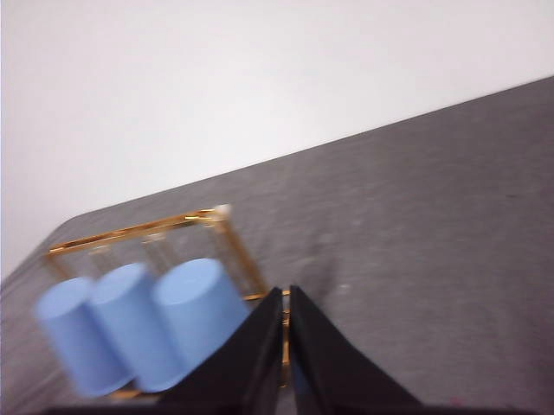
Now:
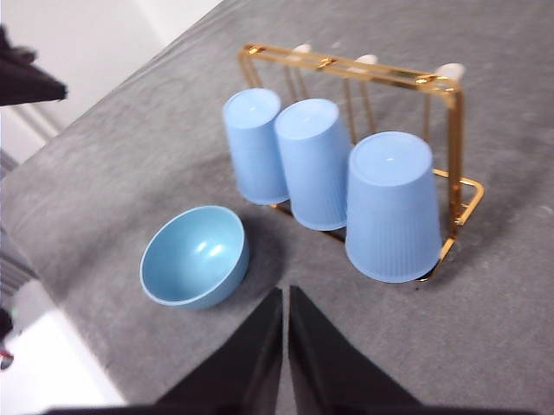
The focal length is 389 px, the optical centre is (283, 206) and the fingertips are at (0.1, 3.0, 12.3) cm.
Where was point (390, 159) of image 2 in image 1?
[191, 280]
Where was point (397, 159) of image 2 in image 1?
[196, 277]
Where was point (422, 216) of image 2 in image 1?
[234, 317]
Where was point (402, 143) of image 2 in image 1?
[197, 265]
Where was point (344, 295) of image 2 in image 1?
out of view
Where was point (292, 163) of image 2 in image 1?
[116, 326]
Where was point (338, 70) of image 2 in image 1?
[134, 234]
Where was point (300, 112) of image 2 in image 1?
[112, 279]
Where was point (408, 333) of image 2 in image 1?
out of view
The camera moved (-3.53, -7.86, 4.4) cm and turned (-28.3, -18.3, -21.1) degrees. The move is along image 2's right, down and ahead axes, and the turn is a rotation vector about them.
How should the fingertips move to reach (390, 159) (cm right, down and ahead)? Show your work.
Same point in image 1: (191, 280)
Lens distortion: small
With the camera's turn undone = (191, 280) rotated by (28.3, 18.3, 21.1) degrees = (331, 71)
Disparity in y = 71 - 159 = -88 px
Pixels from centre = 71 - 206 = -135 px
Depth = (focal length * move down - pixels from centre * move ahead) / disparity = (389 * (-7.86) - (-135) * 4.4) / (-88) = (-3057.54 - (-594)) / (-88) = -2463.54 / (-88) = 28.0 cm
Right of the camera = (x - centre x) * depth / focal length = (390 - 283) * 28.0 / 389 = 7.7 cm
Down from the camera = (y - centre y) * depth / focal length = (159 - 206) * 28.0 / 389 = -3.4 cm
From the fingertips = (right, down, depth) - fingertips = (7.7, -3.4, 28.0) - (0.1, 3.0, 12.3) = (7.6, -6.4, 15.7) cm
Between the fingers? no
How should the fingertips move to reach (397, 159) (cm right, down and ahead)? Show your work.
Same point in image 1: (196, 277)
Lens distortion: small
With the camera's turn undone = (196, 277) rotated by (28.3, 18.3, 21.1) degrees = (337, 69)
Disparity in y = 69 - 159 = -90 px
Pixels from centre = 69 - 206 = -137 px
Depth = (focal length * move down - pixels from centre * move ahead) / disparity = (389 * (-7.86) - (-137) * 4.4) / (-90) = (-3057.54 - (-602.8)) / (-90) = -2454.74 / (-90) = 27.3 cm
Right of the camera = (x - centre x) * depth / focal length = (397 - 283) * 27.3 / 389 = 8.0 cm
Down from the camera = (y - centre y) * depth / focal length = (159 - 206) * 27.3 / 389 = -3.3 cm
From the fingertips = (right, down, depth) - fingertips = (8.0, -3.3, 27.3) - (0.1, 3.0, 12.3) = (7.9, -6.3, 15.0) cm
Between the fingers? no
